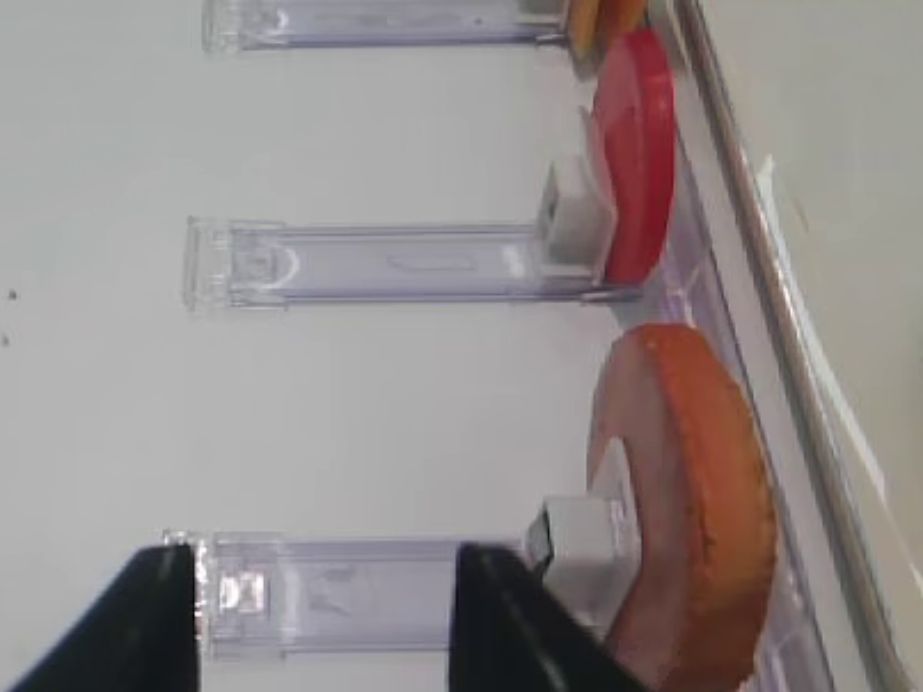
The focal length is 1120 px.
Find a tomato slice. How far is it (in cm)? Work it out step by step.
Position in the image: (637, 95)
Edge pixels: (628, 36), (645, 278)
Span in the image = sqrt((645 - 628)**2 + (278 - 36)**2) = 243 px
Real span ~ 7.7 cm
Distance = focal length * real span / span in the image = 1120 * 7.7 / 243 = 35.5 cm
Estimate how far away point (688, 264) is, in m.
0.40
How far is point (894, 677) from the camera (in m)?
0.31
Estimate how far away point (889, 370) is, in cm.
37.5
